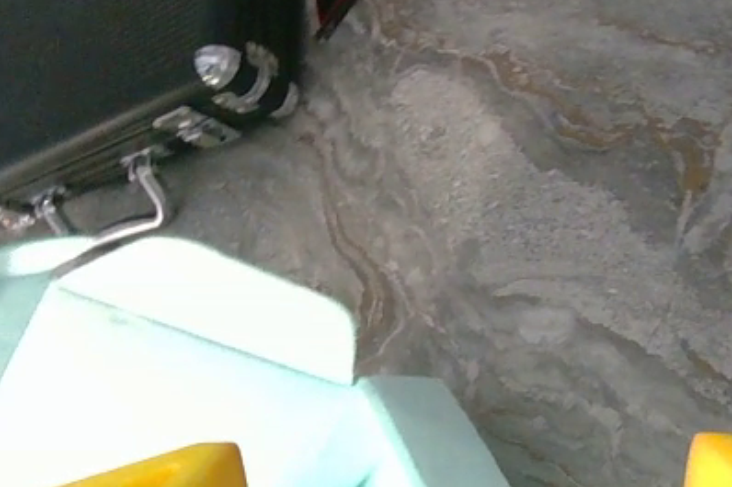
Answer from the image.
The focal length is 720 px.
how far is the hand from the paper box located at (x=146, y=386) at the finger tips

6.6 inches

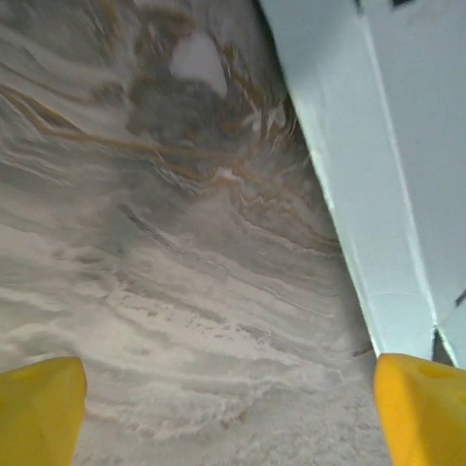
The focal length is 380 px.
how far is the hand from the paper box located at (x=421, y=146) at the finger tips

5.3 inches

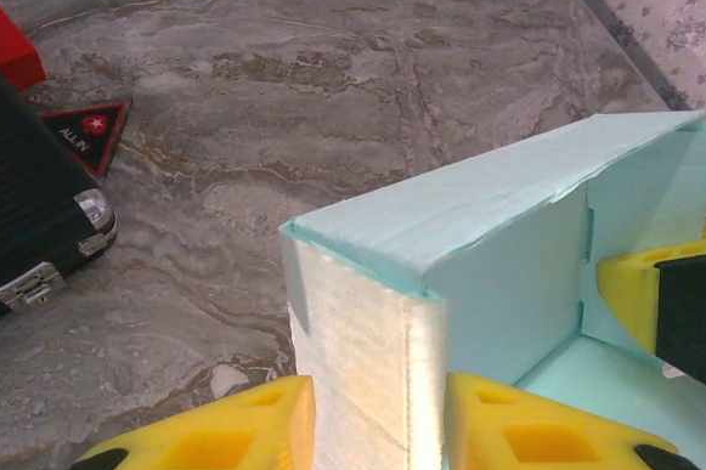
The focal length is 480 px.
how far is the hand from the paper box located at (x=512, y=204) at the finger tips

1.8 inches

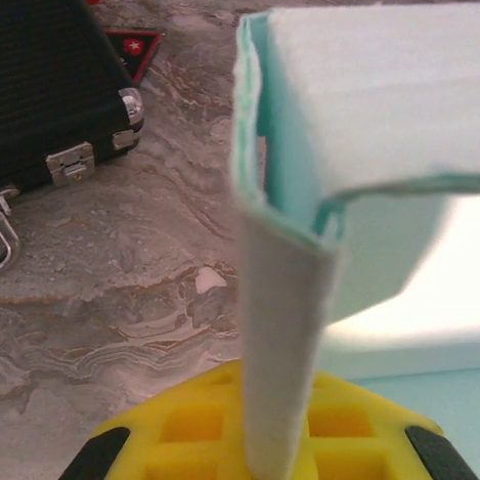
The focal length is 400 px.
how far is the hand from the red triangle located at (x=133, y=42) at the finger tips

11.8 inches

